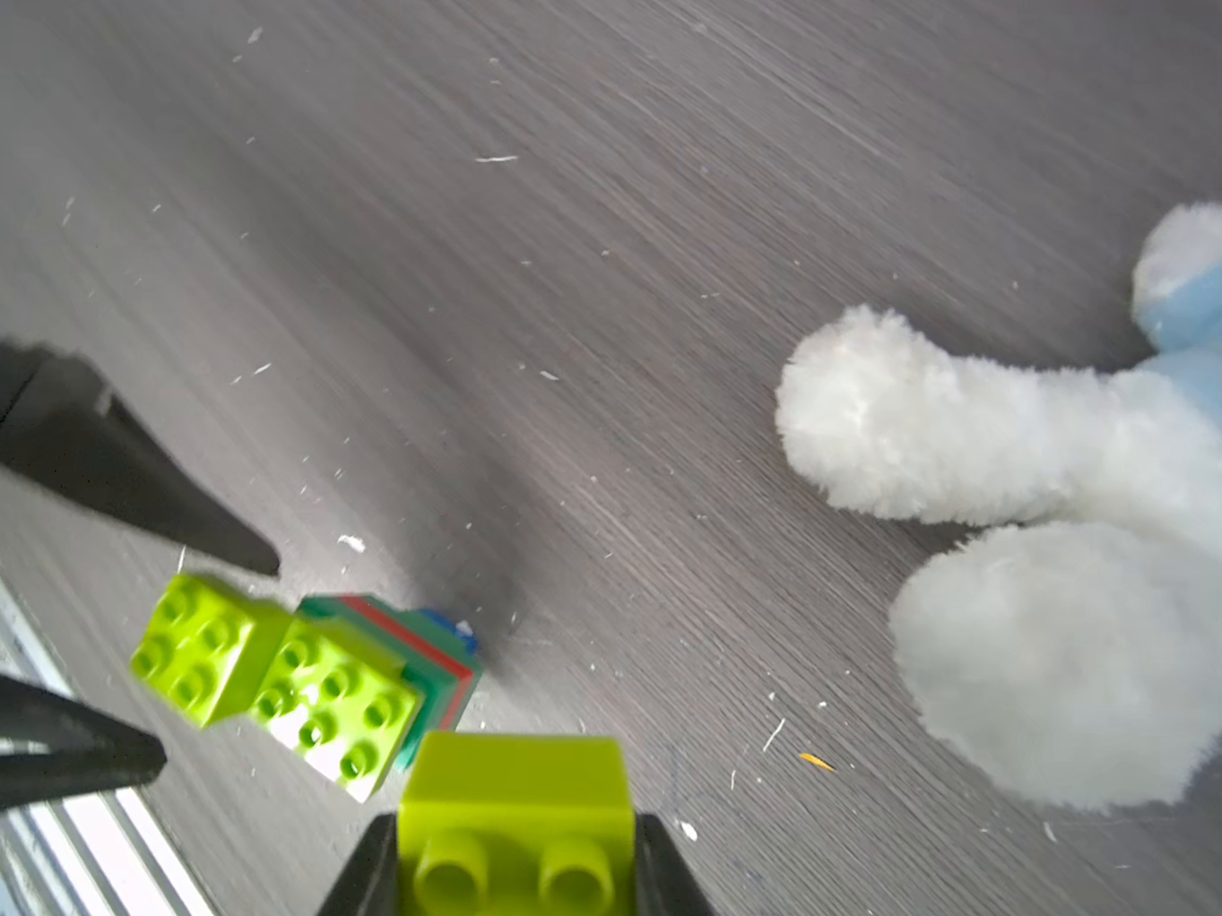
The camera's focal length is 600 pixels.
Q: Suppose another picture is butted against this photo's right edge. Is the clamped lime brick at (213, 635) nearer that shared border than the opposite edge?
A: no
Q: Moving the clamped lime brick at (213, 635) the greatest distance sideways to touch a side border, which border, right or left, would it touch?
A: right
